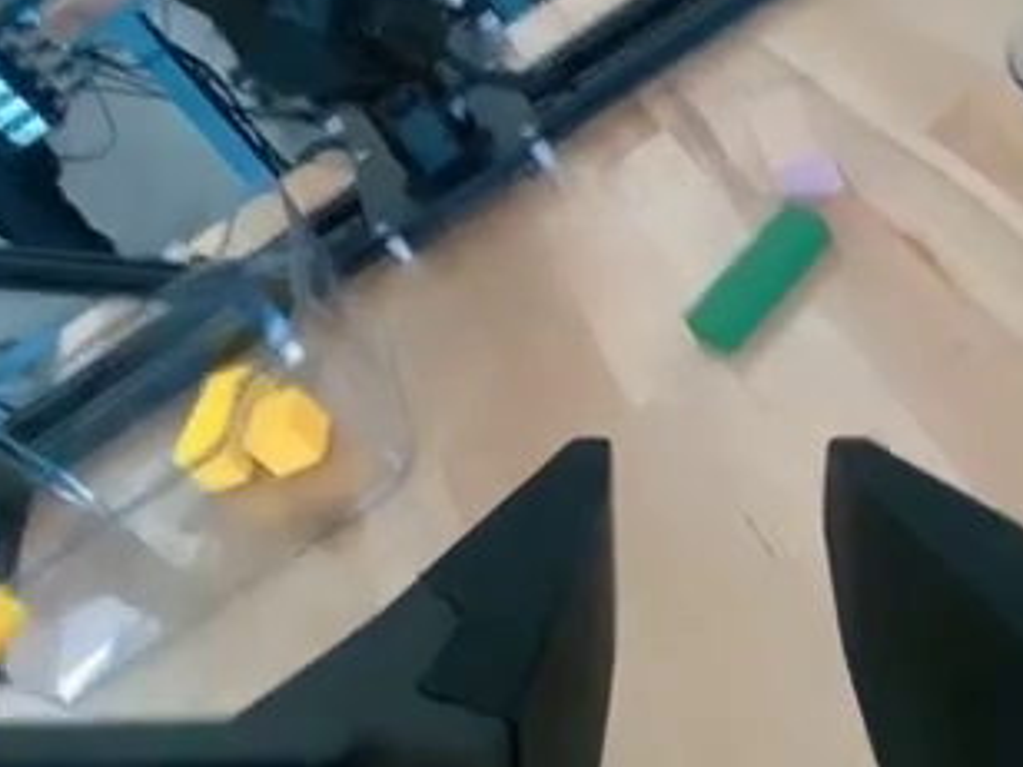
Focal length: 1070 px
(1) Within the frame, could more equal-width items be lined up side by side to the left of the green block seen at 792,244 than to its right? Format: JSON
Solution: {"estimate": "yes"}
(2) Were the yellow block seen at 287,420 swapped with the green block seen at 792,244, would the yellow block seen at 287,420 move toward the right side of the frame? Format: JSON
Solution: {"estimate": "yes"}
